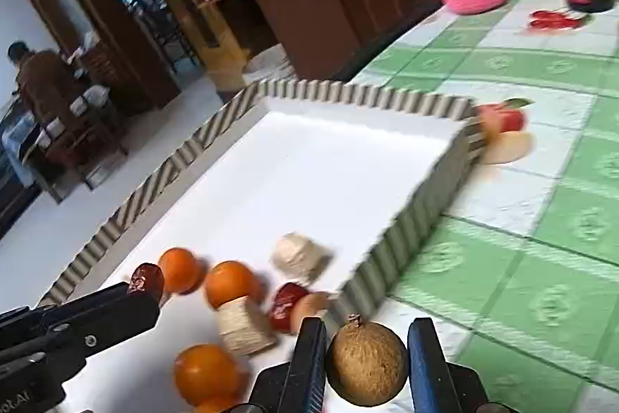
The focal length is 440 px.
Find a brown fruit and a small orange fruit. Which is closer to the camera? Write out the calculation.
Brown fruit: pixel (368, 362), depth ≈ 10.7 cm
Small orange fruit: pixel (180, 267), depth ≈ 26.6 cm
Depths: 10.7 < 26.6
Closer to the camera: brown fruit
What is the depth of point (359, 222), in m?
0.266
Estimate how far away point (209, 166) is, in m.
0.368
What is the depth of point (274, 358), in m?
0.217
